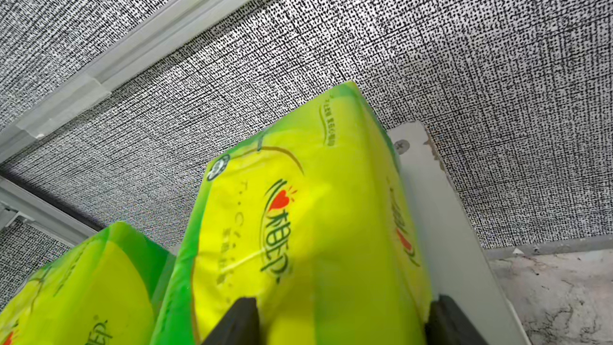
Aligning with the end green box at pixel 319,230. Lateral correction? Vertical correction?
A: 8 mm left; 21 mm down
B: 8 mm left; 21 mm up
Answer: B
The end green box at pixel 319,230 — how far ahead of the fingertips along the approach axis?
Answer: 12 mm
